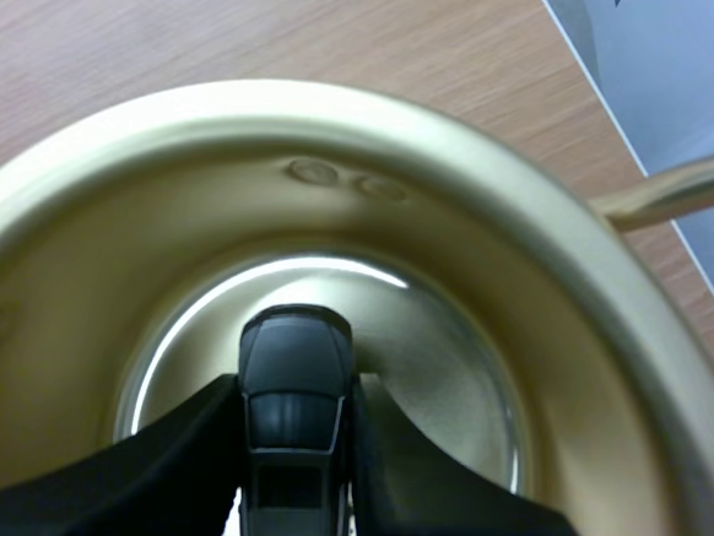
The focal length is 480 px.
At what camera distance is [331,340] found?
0.350ft

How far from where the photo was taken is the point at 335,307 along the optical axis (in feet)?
0.452

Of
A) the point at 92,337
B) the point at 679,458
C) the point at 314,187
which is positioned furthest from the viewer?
the point at 92,337

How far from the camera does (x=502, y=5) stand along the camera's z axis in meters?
0.138

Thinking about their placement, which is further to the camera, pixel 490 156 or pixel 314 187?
pixel 314 187

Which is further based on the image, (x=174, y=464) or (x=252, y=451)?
(x=252, y=451)

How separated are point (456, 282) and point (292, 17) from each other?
9.6 cm

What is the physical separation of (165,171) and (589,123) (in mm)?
114

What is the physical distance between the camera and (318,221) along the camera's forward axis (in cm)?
12.2

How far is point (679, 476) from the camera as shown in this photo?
6.9cm

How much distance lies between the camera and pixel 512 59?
5.42 inches

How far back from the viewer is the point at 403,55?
141 mm

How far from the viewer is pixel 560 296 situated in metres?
0.077

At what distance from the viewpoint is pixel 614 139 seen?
0.440 ft

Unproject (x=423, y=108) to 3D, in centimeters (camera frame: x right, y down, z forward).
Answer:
(1.1, -2.6, 7.8)

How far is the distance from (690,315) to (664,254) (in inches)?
0.71

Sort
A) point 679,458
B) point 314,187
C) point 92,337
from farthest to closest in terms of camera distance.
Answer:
point 92,337, point 314,187, point 679,458

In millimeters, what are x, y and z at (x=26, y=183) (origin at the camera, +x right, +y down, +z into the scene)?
(-61, -16, 85)

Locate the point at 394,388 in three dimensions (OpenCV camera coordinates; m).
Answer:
(0.011, 0.034, 0.135)

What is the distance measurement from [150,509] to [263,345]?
1.83 inches

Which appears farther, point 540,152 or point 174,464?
point 540,152

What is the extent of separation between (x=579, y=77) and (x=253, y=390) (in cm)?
12.3

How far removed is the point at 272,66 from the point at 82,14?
0.224 feet
